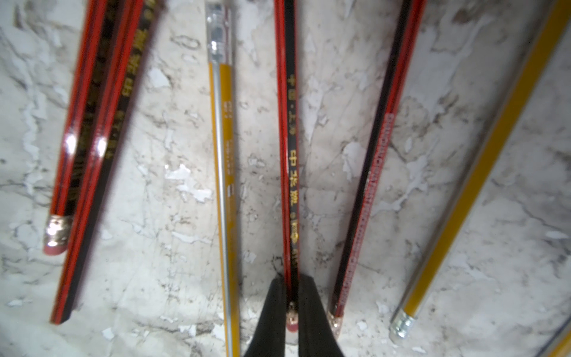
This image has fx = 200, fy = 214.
* **pixel [278, 297] distance to camera:** 3.1 inches
* **the gold pencil at [224, 154] depth estimate:** 2.8 inches
* **depth to the red-and-black pencil at [289, 138]:** 2.8 inches
* **distance camera to pixel [79, 130]:** 2.6 inches
* **nearer the camera, pixel [138, 289] or pixel [60, 214]:** pixel [60, 214]
* **farther object (pixel [54, 345] | pixel [273, 101]):** pixel [54, 345]
